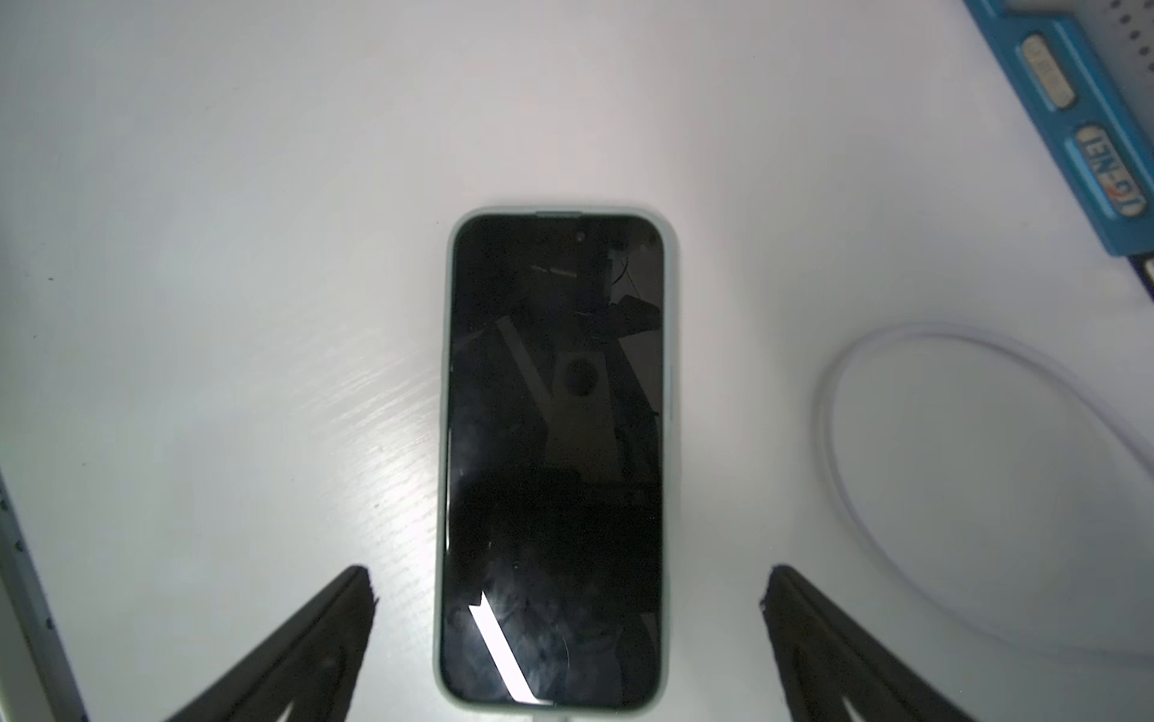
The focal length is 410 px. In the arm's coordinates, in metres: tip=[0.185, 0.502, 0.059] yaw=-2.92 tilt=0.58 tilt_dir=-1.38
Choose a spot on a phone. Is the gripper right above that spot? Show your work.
Phone: pixel (557, 461)
Going straight down, the gripper lands at: (568, 542)
Gap right in the image ≈ -0.004 m
Gap up in the image ≈ 0.022 m
Image right, in the arm's axes = (cos(yaw), sin(yaw)) = (cos(-2.92), sin(-2.92)) = (-0.976, -0.220)
Image up, in the arm's axes = (-sin(yaw), cos(yaw)) = (0.220, -0.976)
Move = gap right × image right + gap up × image up = -0.004 × (-0.976, -0.220) + 0.022 × (0.220, -0.976) = (0.009, -0.021) m
Target = tip + move = (0.185, 0.502) + (0.009, -0.021) = (0.194, 0.481) m
Length of the move = √(0.009² + (-0.021)²) = 0.023 m
Lined up (within 0.02 m)? 0.023 ≥ 0.02, so no
